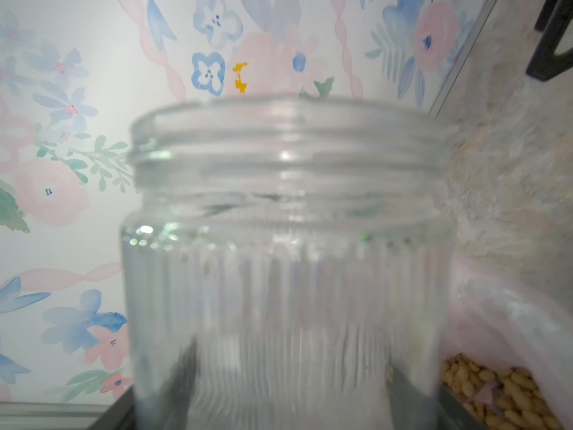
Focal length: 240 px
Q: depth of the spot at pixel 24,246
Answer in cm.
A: About 36.2 centimeters
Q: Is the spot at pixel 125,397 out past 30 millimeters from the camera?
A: Yes
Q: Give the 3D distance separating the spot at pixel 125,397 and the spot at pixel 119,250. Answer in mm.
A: About 421 millimeters
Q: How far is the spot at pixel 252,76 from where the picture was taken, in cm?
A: About 42.5 centimeters
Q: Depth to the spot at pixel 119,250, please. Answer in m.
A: About 0.414 meters
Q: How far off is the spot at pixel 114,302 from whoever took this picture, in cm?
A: About 43.2 centimeters
